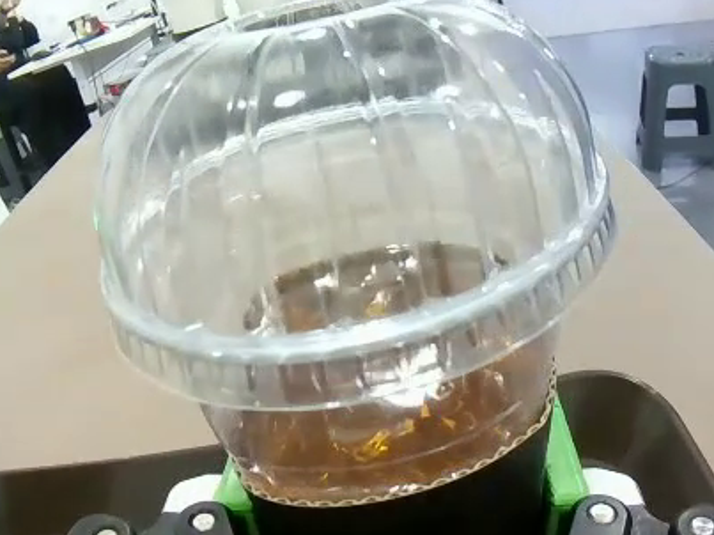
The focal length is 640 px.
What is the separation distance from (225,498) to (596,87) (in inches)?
134.36

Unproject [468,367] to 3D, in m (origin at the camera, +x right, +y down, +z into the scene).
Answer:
(0.015, 0.014, 0.085)

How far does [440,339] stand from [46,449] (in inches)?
11.58

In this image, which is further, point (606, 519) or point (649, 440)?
point (649, 440)

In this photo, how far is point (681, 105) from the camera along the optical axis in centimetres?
227.3

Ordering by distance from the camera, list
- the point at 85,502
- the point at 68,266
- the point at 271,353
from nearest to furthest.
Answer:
the point at 271,353
the point at 85,502
the point at 68,266

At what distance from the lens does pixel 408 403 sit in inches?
3.40

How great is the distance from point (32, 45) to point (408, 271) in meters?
3.02

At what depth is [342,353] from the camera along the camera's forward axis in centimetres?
8.2

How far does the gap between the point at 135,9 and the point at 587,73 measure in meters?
2.42

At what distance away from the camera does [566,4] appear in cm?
417.8

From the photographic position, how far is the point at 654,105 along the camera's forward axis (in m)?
2.09

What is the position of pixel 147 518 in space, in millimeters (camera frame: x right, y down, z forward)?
(-88, 103, 244)

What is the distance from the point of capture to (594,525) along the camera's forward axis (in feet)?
0.31

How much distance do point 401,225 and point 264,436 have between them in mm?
39

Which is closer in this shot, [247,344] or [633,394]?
[247,344]

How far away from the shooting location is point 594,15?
4184 mm

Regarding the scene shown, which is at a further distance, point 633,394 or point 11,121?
point 11,121

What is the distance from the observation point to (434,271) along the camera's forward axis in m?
0.09

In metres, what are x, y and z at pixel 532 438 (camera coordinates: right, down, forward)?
(0.028, 0.028, 0.100)

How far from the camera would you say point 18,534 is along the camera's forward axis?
0.816 ft

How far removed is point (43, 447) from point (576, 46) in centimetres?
419.4

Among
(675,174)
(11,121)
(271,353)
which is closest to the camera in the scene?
(271,353)
